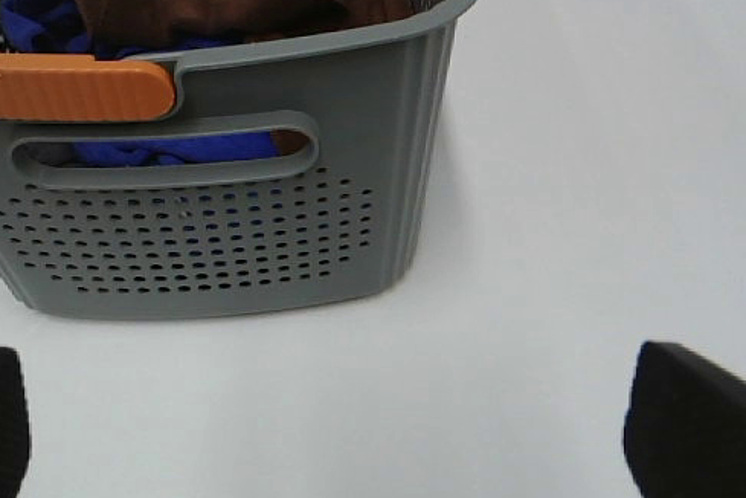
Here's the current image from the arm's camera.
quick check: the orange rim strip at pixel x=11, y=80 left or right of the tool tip Left
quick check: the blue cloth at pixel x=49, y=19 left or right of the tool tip Left
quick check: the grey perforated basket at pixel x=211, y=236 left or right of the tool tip Left
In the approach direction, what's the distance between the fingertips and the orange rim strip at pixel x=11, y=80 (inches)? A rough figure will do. Around 6 inches
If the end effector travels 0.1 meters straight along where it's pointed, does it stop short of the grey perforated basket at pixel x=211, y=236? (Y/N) Y
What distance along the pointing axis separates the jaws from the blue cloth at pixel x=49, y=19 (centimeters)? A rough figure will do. Around 39 centimeters
